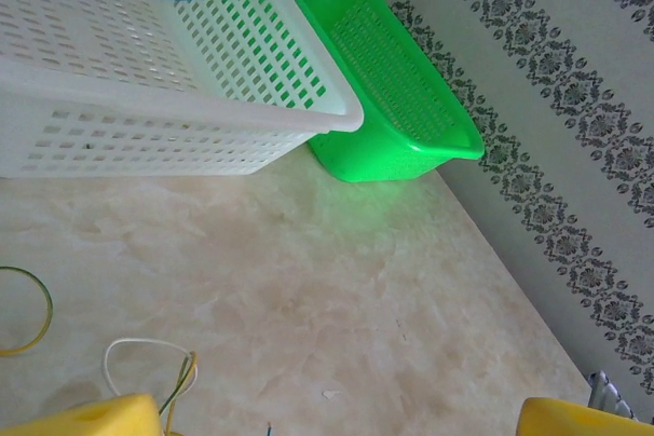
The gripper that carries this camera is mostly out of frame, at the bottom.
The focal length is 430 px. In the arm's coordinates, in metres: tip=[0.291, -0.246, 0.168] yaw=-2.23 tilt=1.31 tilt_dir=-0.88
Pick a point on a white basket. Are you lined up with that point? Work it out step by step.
White basket: at (116, 86)
Where the gripper would land if lowered straight down: below the picture
Gap right in the picture ≈ -0.083 m
Gap up in the picture ≈ 0.132 m
Picture right, in the arm's axes = (cos(yaw), sin(yaw)) = (cos(-2.23), sin(-2.23)) = (-0.612, -0.790)
Picture up, in the arm's axes = (-sin(yaw), cos(yaw)) = (0.790, -0.612)
Move = gap right · picture right + gap up · picture up = -0.083 · (-0.612, -0.790) + 0.132 · (0.790, -0.612) = (0.155, -0.015) m
Goal = tip + move = (0.291, -0.246) + (0.155, -0.015) = (0.446, -0.261) m
Distance to move = √(0.155² + (-0.015)²) = 0.156 m
Lined up (within 0.02 m)? 0.156 ≥ 0.02, so no
